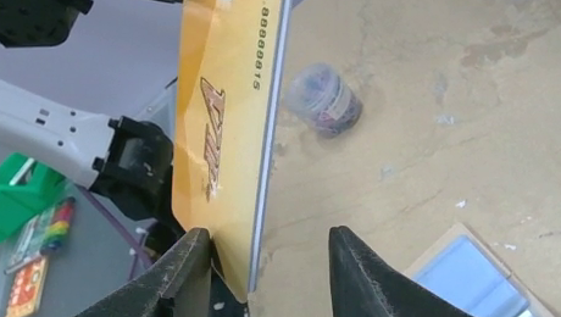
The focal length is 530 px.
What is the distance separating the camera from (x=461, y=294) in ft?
1.222

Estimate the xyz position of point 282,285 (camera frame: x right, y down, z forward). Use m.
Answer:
(0.002, 0.121, 0.498)

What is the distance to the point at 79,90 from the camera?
2.704 ft

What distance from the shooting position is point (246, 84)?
5.08 inches

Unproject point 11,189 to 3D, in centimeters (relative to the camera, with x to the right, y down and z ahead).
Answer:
(-44.7, 5.2, 86.9)

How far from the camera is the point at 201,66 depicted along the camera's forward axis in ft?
0.481

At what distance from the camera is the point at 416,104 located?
50.2cm

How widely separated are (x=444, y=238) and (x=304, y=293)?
140mm

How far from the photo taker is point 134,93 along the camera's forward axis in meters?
0.847

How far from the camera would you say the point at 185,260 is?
11.2 cm

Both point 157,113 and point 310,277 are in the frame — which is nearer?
point 310,277

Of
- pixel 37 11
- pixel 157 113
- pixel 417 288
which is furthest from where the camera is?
pixel 157 113

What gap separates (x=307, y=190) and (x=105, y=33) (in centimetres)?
41.9

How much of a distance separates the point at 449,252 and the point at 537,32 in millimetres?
208

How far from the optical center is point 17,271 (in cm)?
84.8

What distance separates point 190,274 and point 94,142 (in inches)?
17.19

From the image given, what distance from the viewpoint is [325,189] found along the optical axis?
52.4cm

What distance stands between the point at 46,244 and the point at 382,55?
1.917 ft

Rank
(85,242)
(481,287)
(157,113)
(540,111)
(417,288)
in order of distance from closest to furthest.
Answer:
(417,288), (481,287), (540,111), (85,242), (157,113)

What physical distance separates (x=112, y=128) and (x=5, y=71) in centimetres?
35.8

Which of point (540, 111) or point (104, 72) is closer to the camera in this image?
point (540, 111)

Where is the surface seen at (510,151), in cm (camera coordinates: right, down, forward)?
(17.9, -0.5, 41.4)

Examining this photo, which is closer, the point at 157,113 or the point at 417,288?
the point at 417,288
